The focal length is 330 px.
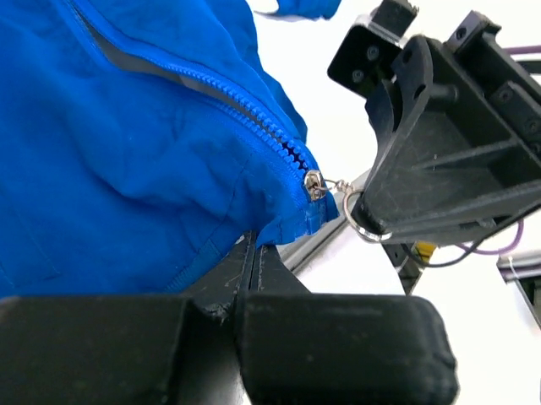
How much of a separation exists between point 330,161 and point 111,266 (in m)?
0.290

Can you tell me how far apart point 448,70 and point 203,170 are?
0.132m

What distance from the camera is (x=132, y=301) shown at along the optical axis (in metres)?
0.034

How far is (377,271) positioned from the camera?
379mm

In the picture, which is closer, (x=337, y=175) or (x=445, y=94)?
(x=445, y=94)

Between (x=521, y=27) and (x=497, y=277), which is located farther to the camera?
(x=497, y=277)

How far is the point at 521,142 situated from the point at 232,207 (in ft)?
0.430

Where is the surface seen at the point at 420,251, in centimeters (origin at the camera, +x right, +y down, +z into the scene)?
(21.6, 6.7, 47.6)

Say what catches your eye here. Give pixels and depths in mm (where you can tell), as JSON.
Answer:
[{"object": "small metal ring", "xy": [359, 221]}, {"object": "silver zipper slider", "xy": [314, 184], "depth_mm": 141}]

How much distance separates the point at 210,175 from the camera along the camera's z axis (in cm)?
16.7

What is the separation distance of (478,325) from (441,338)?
60.5 centimetres

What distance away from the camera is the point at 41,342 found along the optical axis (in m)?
0.031

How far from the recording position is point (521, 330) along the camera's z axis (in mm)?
638

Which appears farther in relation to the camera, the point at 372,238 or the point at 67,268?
the point at 67,268

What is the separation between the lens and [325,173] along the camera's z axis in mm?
385

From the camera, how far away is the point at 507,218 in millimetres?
149

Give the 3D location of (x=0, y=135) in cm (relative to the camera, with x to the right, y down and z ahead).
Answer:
(-13.6, -3.5, 16.5)

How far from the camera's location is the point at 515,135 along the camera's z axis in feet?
0.461
